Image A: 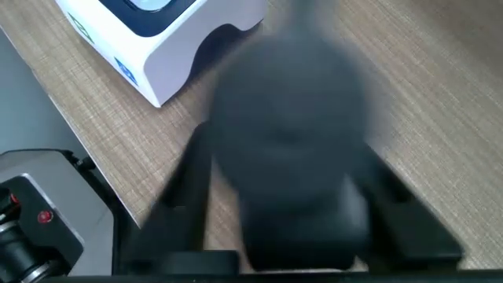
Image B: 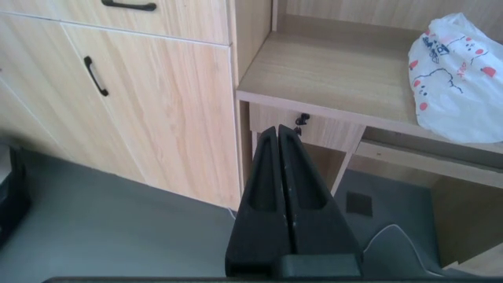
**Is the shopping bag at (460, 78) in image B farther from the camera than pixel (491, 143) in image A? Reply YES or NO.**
YES

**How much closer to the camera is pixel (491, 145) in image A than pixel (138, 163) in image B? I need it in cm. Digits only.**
67.7

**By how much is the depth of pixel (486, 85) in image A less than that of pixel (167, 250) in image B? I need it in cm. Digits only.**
65.5

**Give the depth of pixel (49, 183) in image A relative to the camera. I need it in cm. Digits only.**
65.9

